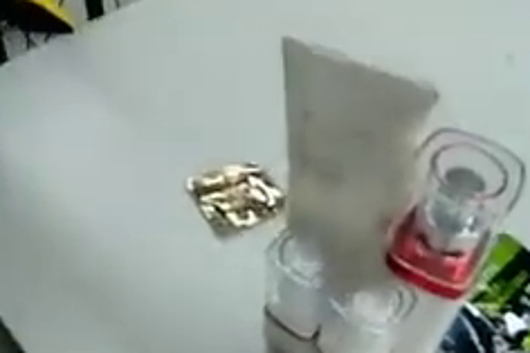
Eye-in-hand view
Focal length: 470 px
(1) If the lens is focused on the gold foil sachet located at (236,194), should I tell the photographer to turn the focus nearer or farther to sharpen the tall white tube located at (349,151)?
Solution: nearer
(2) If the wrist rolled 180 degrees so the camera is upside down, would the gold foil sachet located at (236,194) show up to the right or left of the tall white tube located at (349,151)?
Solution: right
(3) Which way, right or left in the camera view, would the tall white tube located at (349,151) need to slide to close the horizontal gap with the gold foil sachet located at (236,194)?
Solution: left
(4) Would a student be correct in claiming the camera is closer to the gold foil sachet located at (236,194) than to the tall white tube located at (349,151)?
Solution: no
